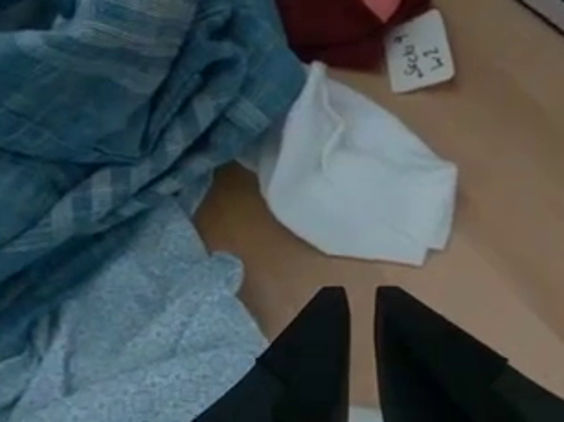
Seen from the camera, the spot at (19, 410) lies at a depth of 24cm.
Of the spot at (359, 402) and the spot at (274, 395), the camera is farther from the spot at (359, 402).
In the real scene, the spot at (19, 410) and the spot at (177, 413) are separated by 7cm, point to point.
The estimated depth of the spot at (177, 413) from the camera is 22cm.
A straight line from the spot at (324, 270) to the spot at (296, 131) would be 7cm long.
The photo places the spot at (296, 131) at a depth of 29cm.
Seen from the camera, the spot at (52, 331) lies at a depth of 26cm.
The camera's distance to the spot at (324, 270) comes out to 29cm.
